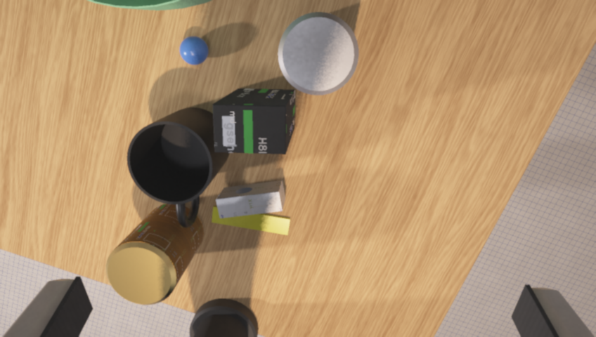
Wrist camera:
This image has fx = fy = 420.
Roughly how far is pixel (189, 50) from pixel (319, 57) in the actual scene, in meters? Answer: 0.164 meters.
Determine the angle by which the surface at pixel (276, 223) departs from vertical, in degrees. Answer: 90°.
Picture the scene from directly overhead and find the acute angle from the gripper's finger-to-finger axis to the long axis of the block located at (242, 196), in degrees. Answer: 9°.
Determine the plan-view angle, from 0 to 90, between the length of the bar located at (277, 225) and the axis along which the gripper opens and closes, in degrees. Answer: 8°.
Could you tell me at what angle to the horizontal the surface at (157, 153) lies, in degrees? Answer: 89°.
